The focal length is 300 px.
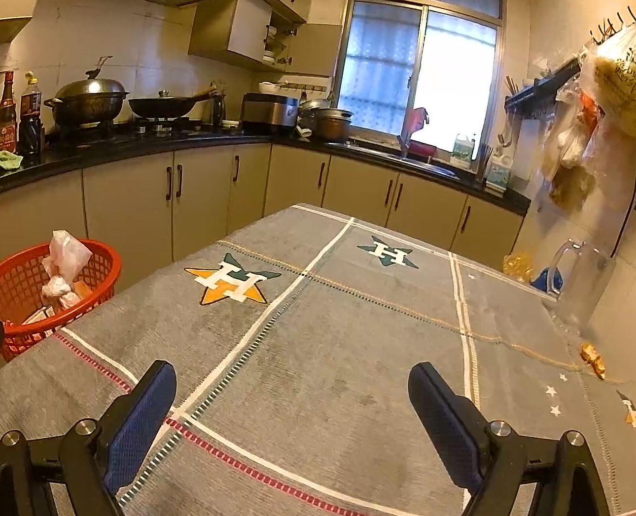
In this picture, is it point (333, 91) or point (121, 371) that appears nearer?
point (121, 371)

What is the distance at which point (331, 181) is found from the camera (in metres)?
1.590

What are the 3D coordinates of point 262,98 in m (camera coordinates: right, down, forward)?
(-0.295, -0.915, 1.527)

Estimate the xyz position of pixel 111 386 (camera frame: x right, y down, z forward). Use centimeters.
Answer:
(-14.2, 8.8, 15.9)

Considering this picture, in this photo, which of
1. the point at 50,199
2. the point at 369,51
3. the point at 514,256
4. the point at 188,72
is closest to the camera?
the point at 50,199

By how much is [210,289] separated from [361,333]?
0.519 feet

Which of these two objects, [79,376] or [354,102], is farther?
[354,102]

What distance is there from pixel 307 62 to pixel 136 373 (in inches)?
89.01

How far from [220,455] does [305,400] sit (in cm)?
7.5

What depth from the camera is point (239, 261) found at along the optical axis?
0.363 metres

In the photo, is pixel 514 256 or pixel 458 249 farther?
pixel 458 249

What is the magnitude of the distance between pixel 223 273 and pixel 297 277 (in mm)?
87

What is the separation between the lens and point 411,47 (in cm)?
172.2

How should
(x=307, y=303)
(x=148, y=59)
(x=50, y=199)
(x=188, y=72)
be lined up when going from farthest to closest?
(x=188, y=72) > (x=148, y=59) > (x=50, y=199) > (x=307, y=303)

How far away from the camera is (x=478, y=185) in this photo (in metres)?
1.582

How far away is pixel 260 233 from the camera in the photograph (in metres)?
0.448

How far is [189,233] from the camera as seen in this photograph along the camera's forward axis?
1.216 meters

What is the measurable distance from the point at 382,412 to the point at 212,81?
2064mm

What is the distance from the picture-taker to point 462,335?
0.319 meters

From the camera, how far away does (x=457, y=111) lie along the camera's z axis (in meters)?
1.749

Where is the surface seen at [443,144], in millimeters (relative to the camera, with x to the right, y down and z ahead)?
(871, -786, 1853)

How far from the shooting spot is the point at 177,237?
1145 mm

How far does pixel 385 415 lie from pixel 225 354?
134mm
